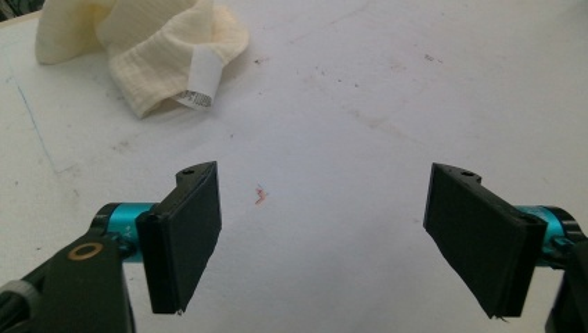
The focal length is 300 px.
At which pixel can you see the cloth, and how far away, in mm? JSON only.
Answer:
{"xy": [137, 53], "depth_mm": 217}

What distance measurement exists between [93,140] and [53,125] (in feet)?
0.135

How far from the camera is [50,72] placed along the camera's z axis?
264mm

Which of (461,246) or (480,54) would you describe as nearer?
(461,246)

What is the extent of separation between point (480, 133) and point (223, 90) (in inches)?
7.32

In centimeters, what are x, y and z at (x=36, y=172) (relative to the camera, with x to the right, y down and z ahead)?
(-16.2, 0.5, 18.8)

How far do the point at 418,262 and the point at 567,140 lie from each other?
14.0 centimetres

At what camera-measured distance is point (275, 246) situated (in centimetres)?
15.1

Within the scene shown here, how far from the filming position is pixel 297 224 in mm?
158

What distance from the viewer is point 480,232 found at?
76 mm

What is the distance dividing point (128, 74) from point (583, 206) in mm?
297

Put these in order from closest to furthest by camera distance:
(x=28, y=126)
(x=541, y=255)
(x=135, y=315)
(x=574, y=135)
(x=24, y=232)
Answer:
(x=541, y=255), (x=135, y=315), (x=24, y=232), (x=574, y=135), (x=28, y=126)

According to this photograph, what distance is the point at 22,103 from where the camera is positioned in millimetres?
237

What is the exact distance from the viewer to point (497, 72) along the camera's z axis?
0.238 metres

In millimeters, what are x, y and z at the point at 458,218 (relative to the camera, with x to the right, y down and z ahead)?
(47, 15, 85)

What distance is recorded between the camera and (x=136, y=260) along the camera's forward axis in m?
0.075

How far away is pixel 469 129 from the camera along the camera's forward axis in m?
0.199

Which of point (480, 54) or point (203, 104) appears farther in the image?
point (480, 54)

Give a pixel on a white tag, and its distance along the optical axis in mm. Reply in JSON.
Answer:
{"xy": [200, 78], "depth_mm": 212}
